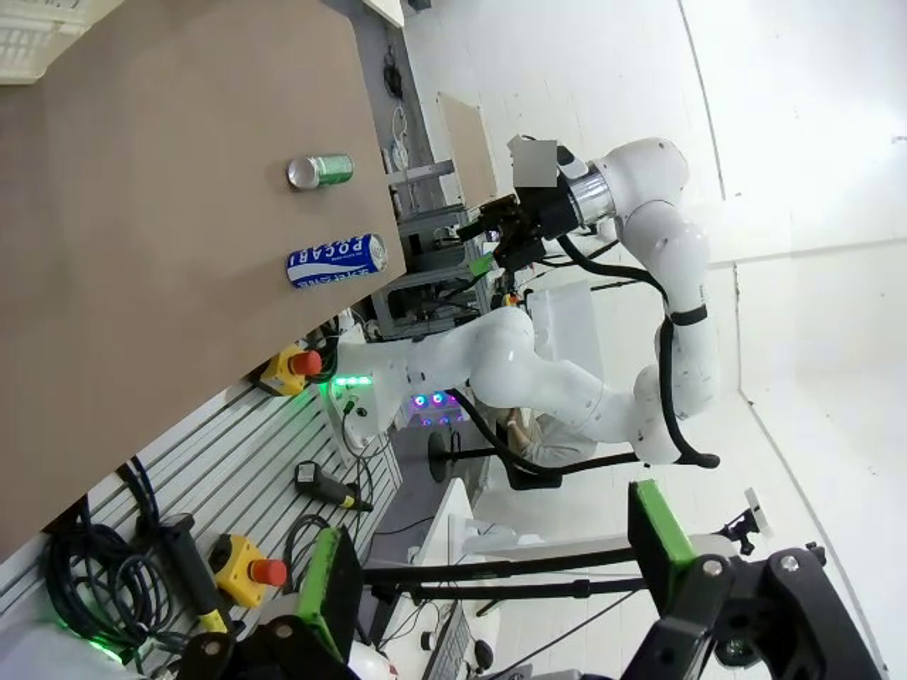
**Question:** What gripper opening do I need for the blue can seen at (360, 255)? Reply in plain English.
**Answer:** Measured across, the blue can seen at (360, 255) comes to 4.9 centimetres.

**Question:** Guess how far the blue can seen at (360, 255) is from the lens. Reply in plain English.
**Answer:** In camera coordinates, the blue can seen at (360, 255) has a depth of 64.5 centimetres.

